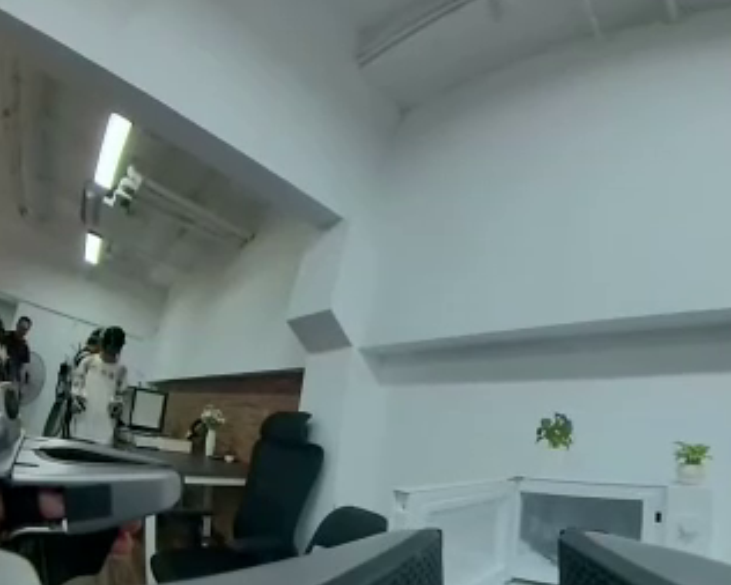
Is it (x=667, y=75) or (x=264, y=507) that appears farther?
(x=264, y=507)

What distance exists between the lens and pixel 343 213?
1964 mm

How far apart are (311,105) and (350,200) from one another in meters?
0.575

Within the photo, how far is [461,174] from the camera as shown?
167.0cm

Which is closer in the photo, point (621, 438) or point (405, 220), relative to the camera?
point (621, 438)

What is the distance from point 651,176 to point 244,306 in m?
3.135

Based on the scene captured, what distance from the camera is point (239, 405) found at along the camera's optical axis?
293.6cm

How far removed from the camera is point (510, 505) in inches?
24.32

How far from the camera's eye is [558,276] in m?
1.055

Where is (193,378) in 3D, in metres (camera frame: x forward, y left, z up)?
(3.812, 1.900, -0.847)

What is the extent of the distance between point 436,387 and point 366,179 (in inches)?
51.01

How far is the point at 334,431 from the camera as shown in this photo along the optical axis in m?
1.584

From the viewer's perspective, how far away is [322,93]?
2018 millimetres

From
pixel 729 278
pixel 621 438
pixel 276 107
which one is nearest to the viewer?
pixel 729 278

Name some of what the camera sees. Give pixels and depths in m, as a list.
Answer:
- microwave (579, 516): 0.713 m

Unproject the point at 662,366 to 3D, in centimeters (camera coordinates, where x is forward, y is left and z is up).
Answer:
(79.8, -91.1, -20.6)

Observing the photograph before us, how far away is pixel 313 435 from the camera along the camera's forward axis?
5.542 ft

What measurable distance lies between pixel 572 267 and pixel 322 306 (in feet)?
3.751
